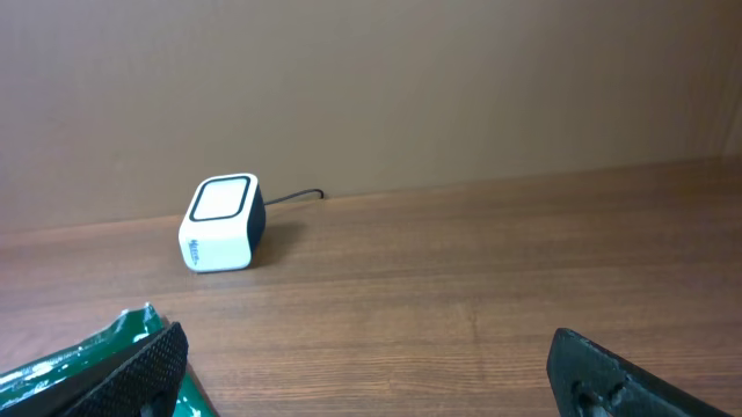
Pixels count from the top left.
**Starting from the current fingertip position, how should the arm move in the gripper frame to reach the teal packet located at (24, 381) (cm)?**
30.1 cm to the left; 20.4 cm down; 16.0 cm forward

